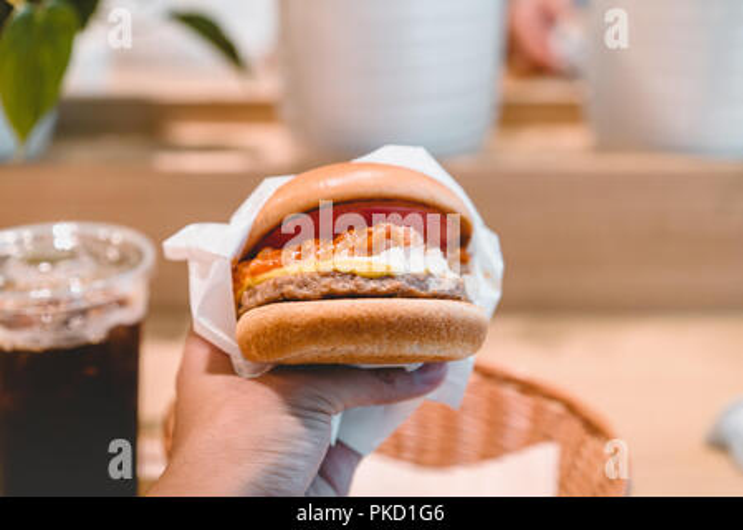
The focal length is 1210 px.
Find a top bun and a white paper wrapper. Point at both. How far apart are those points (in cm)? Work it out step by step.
Top bun: pixel (356, 191), depth: about 50.0 cm
White paper wrapper: pixel (220, 298), depth: about 53.5 cm
Difference in the image plane: about 7.5 cm
Depth difference = 53.5 - 50.0 = 3.5 cm
Distance = sqrt(difference in the image plane^2 + depth difference^2) = sqrt(7.5^2 + 3.5^2) = 8.3 cm
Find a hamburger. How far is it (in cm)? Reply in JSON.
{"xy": [356, 272], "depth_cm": 49.4}
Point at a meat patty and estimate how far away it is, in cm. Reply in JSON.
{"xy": [349, 289], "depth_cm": 48.9}
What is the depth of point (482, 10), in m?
0.710
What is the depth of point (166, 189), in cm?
77.1
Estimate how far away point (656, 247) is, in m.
0.797
